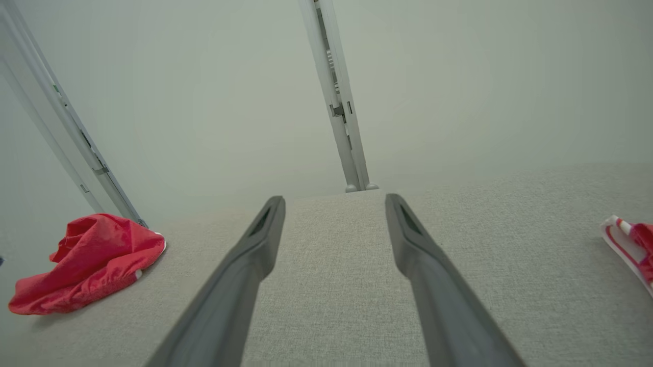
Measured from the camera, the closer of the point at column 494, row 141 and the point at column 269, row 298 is the point at column 269, row 298.
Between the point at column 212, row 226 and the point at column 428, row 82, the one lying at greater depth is the point at column 428, row 82.
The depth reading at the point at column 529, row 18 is 21.5 inches.
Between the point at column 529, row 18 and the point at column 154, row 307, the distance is 35.6 inches.
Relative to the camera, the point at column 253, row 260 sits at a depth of 3.2 inches.
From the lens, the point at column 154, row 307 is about 13.1 inches away.
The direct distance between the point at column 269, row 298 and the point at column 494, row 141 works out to 27.4 inches.
